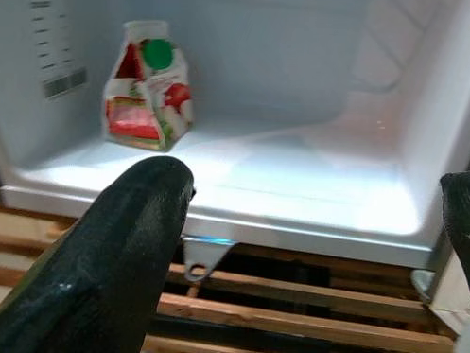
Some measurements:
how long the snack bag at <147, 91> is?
11.9 centimeters.
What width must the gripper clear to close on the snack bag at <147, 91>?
Close to 8.3 centimeters.
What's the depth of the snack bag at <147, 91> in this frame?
About 35.3 centimeters.
